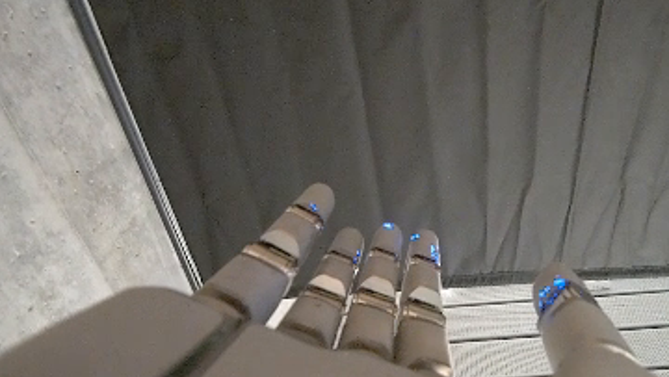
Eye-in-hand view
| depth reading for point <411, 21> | 64.6 cm |
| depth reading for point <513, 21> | 61.8 cm |
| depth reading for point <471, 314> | 167.2 cm |
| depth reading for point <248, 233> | 85.1 cm |
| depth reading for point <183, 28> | 71.6 cm |
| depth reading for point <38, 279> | 63.4 cm |
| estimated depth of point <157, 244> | 86.4 cm |
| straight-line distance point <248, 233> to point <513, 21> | 58.0 cm |
